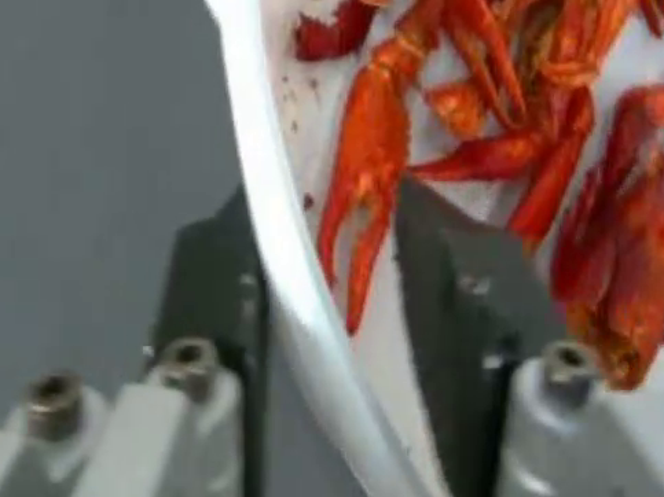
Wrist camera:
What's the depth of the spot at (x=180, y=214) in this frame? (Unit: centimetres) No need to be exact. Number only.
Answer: 18
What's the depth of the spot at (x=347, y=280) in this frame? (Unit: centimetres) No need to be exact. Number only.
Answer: 19
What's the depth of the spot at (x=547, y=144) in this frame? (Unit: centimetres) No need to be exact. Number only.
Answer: 19
